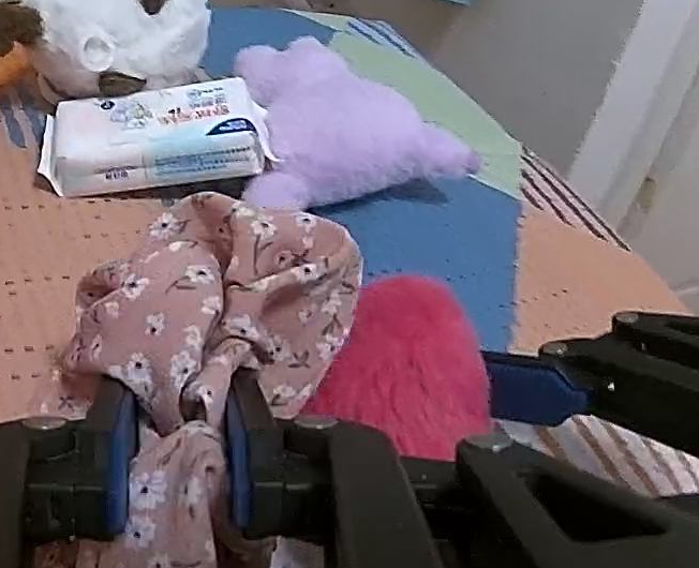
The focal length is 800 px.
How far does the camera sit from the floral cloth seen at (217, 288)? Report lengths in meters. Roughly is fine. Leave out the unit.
0.15

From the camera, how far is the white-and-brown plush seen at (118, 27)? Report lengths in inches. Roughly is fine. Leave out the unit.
11

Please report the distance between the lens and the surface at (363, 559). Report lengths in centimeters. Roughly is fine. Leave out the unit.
8

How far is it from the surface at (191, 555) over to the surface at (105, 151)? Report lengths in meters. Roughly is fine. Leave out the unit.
0.20

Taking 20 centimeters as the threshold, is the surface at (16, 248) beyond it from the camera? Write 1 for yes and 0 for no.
1

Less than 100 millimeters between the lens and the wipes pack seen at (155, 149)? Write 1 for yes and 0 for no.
0

